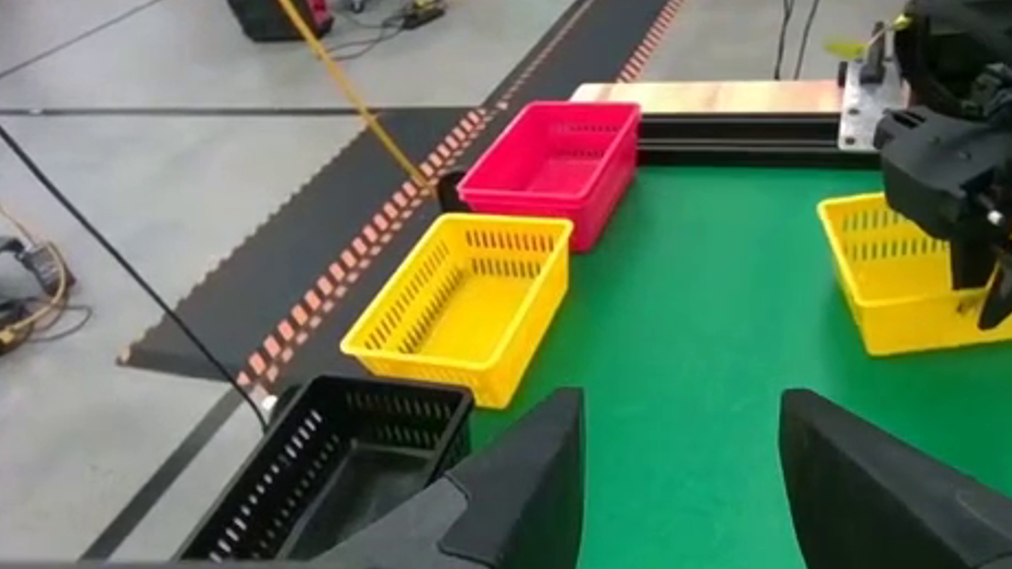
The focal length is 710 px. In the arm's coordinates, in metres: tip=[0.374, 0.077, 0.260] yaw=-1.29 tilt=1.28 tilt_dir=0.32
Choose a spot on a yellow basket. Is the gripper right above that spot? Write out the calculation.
Yellow basket: pixel (455, 321)
Where the gripper would land: below the image
Error right in the image ~ -0.166 m
Error up in the image ~ 0.345 m
Image right, in the arm's axes = (cos(yaw), sin(yaw)) = (cos(-1.29), sin(-1.29)) = (0.277, -0.961)
Image up, in the arm's axes = (-sin(yaw), cos(yaw)) = (0.961, 0.277)
Move = error right * image right + error up * image up = -0.166 * (0.277, -0.961) + 0.345 * (0.961, 0.277) = (0.286, 0.255) m
New position = tip + move = (0.374, 0.077) + (0.286, 0.255) = (0.660, 0.332) m
Distance to move = sqrt(0.286**2 + 0.255**2) = 0.383 m
Lined up (within 0.02 m)? 0.383 >= 0.02, so no
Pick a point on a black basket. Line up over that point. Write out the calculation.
Black basket: pixel (367, 440)
Where the gripper would land: below the image
Error right in the image ~ -0.207 m
Error up in the image ~ 0.237 m
Image right, in the arm's axes = (cos(yaw), sin(yaw)) = (cos(-1.29), sin(-1.29)) = (0.277, -0.961)
Image up, in the arm's axes = (-sin(yaw), cos(yaw)) = (0.961, 0.277)
Move = error right * image right + error up * image up = -0.207 * (0.277, -0.961) + 0.237 * (0.961, 0.277) = (0.170, 0.265) m
New position = tip + move = (0.374, 0.077) + (0.170, 0.265) = (0.544, 0.342) m
Distance to move = sqrt(0.170**2 + 0.265**2) = 0.315 m
Lined up before the move (within 0.02 m)? 0.315 >= 0.02, so no
